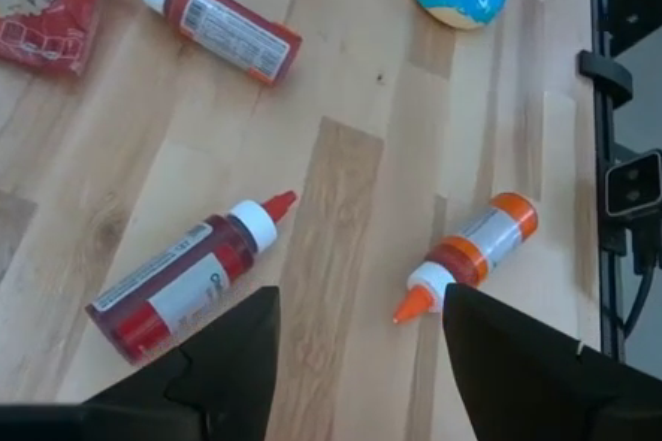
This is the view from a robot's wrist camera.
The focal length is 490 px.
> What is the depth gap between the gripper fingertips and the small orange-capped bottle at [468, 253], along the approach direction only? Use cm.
16.6 cm
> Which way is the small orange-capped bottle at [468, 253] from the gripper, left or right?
right
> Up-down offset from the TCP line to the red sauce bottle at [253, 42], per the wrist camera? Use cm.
up by 5.8 cm
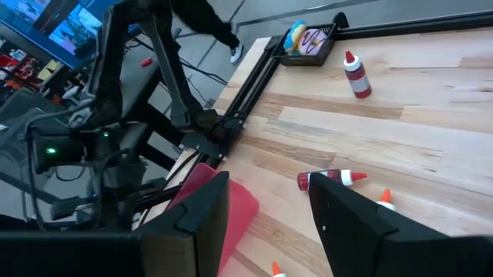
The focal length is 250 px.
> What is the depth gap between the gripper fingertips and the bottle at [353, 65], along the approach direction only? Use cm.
39.7 cm
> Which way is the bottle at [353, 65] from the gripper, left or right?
right
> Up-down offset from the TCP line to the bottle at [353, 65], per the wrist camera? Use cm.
up by 2.1 cm
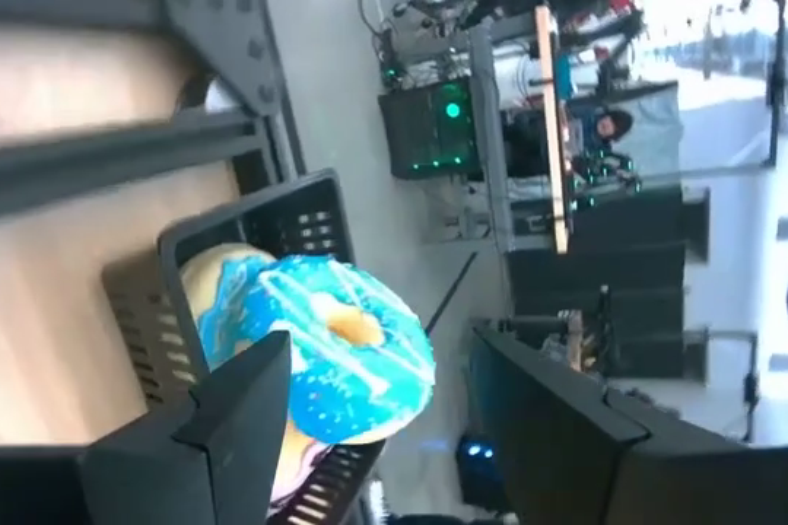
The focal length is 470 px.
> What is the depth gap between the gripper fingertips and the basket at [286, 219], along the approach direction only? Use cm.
13.3 cm
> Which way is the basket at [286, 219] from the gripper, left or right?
left
